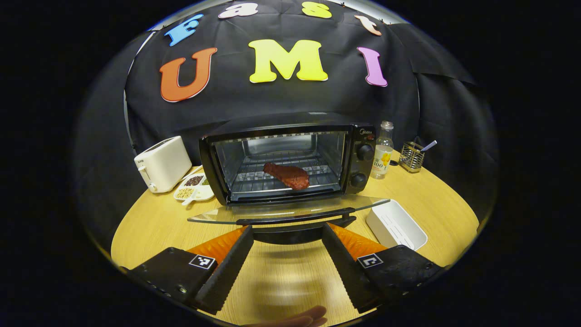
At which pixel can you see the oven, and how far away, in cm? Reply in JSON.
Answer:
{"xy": [358, 149], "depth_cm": 24.3}

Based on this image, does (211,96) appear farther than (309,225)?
Yes

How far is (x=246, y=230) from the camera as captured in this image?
0.412ft

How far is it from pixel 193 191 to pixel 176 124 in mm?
382

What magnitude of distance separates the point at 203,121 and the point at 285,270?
2.020 ft

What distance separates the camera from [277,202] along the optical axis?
0.29 metres

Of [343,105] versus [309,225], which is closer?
[309,225]

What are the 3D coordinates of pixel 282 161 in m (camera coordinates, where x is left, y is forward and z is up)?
(0.019, 0.424, 0.016)

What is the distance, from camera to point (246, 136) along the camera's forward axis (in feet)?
0.72

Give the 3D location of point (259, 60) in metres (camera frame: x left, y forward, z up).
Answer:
(0.117, 0.426, 0.486)

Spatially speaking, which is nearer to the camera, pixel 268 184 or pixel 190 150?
pixel 268 184

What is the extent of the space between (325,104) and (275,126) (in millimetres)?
418

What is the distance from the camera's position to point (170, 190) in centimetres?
35.3

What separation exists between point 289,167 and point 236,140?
15.2 cm

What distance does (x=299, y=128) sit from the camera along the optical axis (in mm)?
222

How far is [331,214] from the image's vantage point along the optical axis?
0.14 metres

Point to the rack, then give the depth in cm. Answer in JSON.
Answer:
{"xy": [278, 185], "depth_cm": 32.3}

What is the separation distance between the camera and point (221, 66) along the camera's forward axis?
0.41m

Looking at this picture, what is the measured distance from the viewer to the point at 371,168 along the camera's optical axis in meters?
0.27
